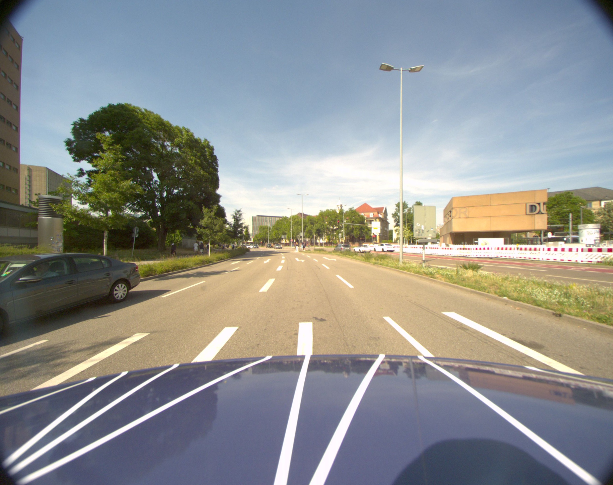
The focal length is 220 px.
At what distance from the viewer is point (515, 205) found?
2643cm

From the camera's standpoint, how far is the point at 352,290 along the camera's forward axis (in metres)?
7.65

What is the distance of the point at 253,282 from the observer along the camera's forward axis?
393 inches

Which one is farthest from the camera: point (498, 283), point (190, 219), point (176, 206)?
point (190, 219)

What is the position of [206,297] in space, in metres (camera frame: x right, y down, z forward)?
(-3.33, 1.82, 7.30)

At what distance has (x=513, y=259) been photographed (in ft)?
58.4

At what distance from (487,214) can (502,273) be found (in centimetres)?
2159

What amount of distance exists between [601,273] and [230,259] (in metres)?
27.1

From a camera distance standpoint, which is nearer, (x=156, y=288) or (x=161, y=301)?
(x=161, y=301)

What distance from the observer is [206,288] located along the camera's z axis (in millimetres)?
8750

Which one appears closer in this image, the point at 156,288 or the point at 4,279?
the point at 4,279

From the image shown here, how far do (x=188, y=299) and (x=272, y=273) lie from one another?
5.85 m

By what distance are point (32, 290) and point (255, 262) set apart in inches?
672

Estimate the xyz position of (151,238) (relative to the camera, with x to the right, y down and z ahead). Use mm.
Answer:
(-25588, -621, 36248)

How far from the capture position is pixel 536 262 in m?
15.5

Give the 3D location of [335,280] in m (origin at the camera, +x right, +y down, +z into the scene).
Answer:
(1.28, 1.68, 9.58)

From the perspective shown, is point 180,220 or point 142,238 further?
point 142,238

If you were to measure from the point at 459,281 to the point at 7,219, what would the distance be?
108ft

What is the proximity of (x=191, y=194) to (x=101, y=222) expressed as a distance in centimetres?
2290

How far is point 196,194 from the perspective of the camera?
28232 millimetres

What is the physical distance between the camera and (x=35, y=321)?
14.0 feet

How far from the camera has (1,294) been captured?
12.7 ft

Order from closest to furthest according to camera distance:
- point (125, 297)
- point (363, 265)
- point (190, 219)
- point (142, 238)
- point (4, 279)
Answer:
point (4, 279)
point (125, 297)
point (363, 265)
point (190, 219)
point (142, 238)
